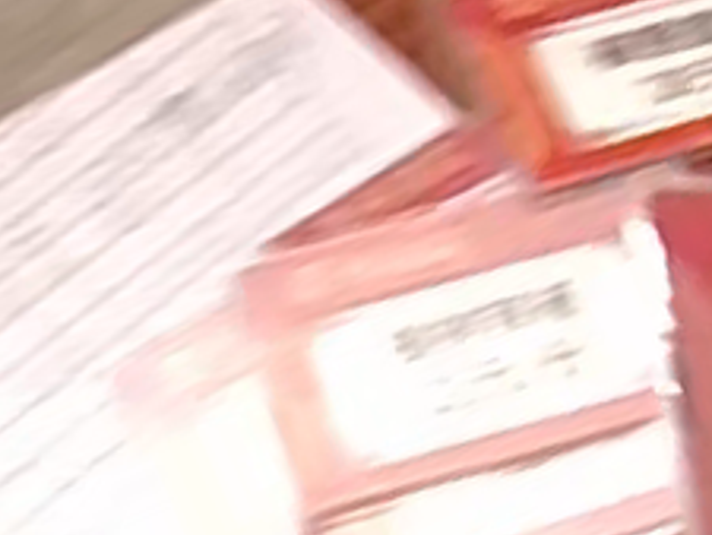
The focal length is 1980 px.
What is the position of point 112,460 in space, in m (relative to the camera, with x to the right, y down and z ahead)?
(-0.046, 0.036, 0.376)

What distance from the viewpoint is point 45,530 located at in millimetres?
370

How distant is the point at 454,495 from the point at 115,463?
6.5 cm

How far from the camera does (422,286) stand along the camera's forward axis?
379 millimetres

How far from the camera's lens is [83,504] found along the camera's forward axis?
372 millimetres

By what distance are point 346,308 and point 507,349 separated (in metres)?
0.032

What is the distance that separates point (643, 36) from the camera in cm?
41.0

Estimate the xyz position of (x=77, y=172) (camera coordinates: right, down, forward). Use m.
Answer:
(-0.056, -0.019, 0.406)

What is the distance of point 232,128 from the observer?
40.9 cm

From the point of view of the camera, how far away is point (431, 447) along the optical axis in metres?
0.367

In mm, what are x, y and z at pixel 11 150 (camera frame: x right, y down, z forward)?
(-70, -24, 410)

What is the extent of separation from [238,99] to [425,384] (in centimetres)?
7.9

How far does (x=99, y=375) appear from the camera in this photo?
1.257 ft

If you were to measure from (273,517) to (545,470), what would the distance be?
0.051 m

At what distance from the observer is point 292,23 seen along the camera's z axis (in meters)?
0.419

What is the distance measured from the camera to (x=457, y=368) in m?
0.372

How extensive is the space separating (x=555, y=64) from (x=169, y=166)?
3.20 inches

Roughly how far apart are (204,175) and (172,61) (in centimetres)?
2.8
